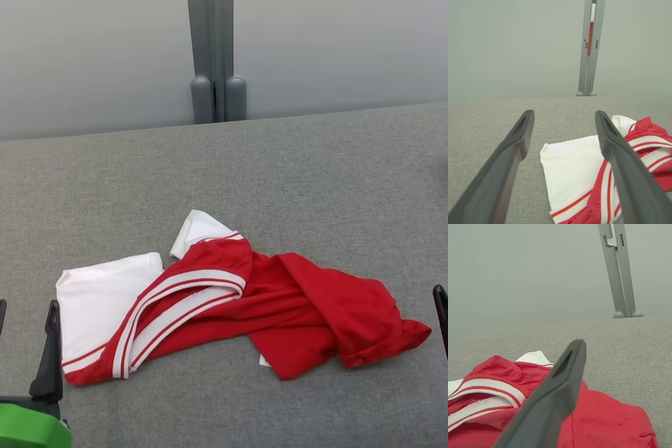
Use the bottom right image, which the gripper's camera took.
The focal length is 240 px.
* **the spot at pixel (x=624, y=253) range from camera:** 71 cm
* **the spot at pixel (x=643, y=313) range from camera:** 79 cm
* **the spot at pixel (x=609, y=258) range from camera:** 75 cm
